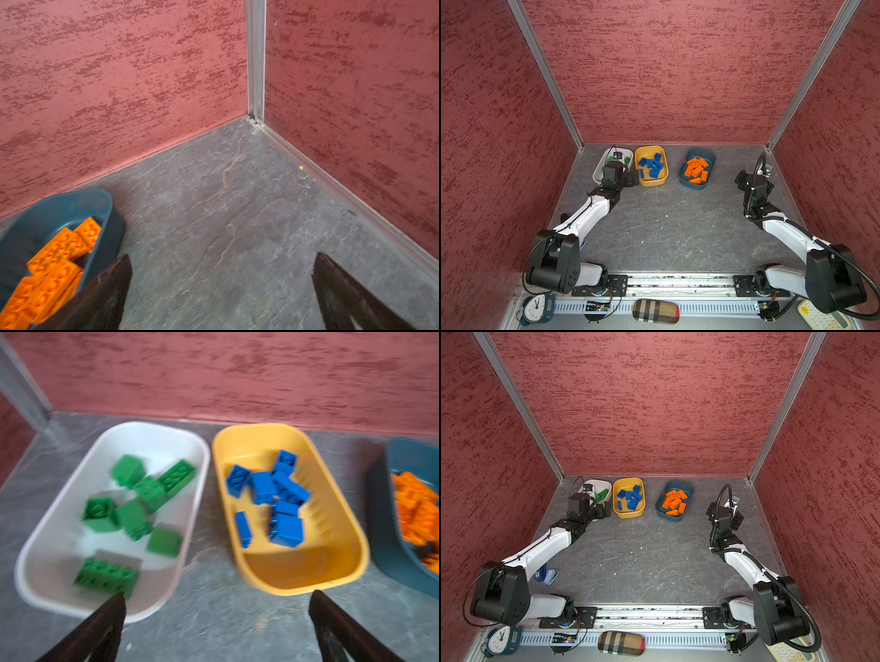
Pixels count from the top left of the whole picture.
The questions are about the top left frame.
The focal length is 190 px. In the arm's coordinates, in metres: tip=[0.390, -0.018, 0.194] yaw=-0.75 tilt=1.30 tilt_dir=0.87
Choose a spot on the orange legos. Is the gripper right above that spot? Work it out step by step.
Orange legos: at (56, 257)
Where the gripper would land: (245, 328)
Error right in the picture ≈ -0.282 m
Error up in the picture ≈ 0.081 m
Picture right, in the arm's axes = (cos(yaw), sin(yaw)) = (cos(-0.75), sin(-0.75)) = (0.732, -0.682)
Picture up, in the arm's axes = (-sin(yaw), cos(yaw)) = (0.682, 0.732)
Move = error right · picture right + error up · picture up = -0.282 · (0.732, -0.682) + 0.081 · (0.682, 0.732) = (-0.151, 0.252) m
New position = tip + move = (0.390, -0.018) + (-0.151, 0.252) = (0.239, 0.234) m
Length of the move = √((-0.151)² + 0.252²) = 0.294 m
Lined up (within 0.02 m)? 0.294 ≥ 0.02, so no
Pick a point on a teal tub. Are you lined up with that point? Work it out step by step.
Teal tub: at (113, 228)
Where the gripper would land: (245, 328)
Error right in the picture ≈ -0.187 m
Error up in the picture ≈ 0.109 m
Picture right, in the arm's axes = (cos(yaw), sin(yaw)) = (cos(-0.75), sin(-0.75)) = (0.732, -0.682)
Picture up, in the arm's axes = (-sin(yaw), cos(yaw)) = (0.682, 0.732)
Move = error right · picture right + error up · picture up = -0.187 · (0.732, -0.682) + 0.109 · (0.682, 0.732) = (-0.063, 0.207) m
New position = tip + move = (0.390, -0.018) + (-0.063, 0.207) = (0.327, 0.189) m
Length of the move = √((-0.063)² + 0.207²) = 0.216 m
Lined up (within 0.02 m)? 0.216 ≥ 0.02, so no
